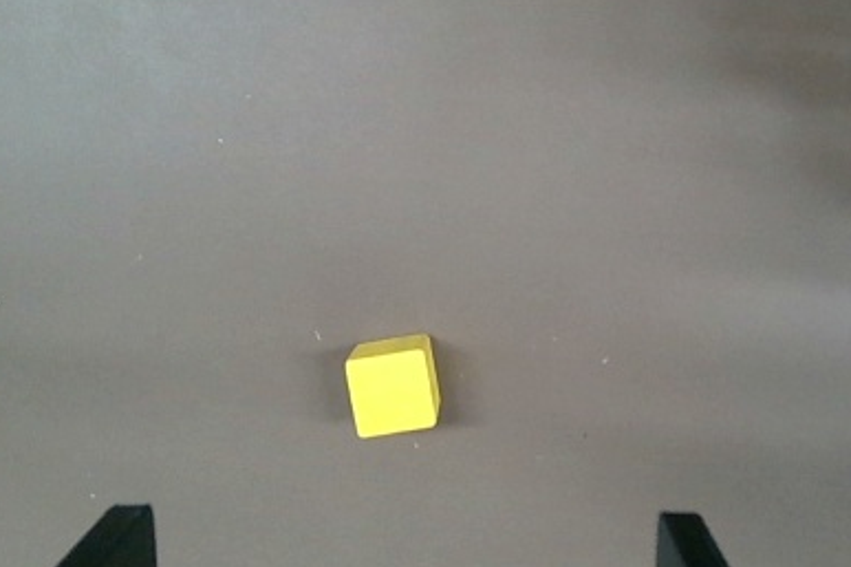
| L/R of the yellow block w.r.t. gripper | Left |
| TCP to the yellow block along tool axis | 13.6 inches |
